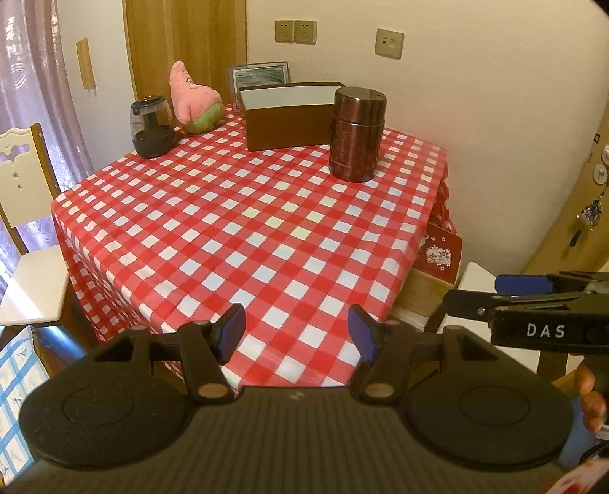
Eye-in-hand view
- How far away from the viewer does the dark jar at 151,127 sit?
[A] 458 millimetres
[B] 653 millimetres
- [B]
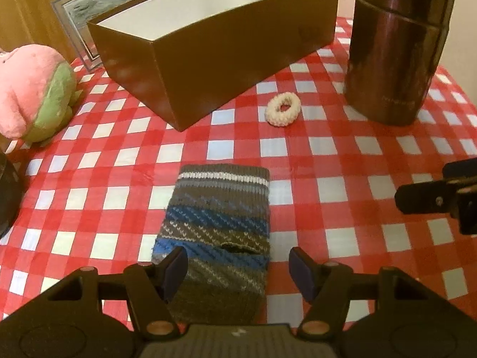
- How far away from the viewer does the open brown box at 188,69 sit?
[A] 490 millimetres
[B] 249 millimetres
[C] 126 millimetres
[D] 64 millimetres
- [B]
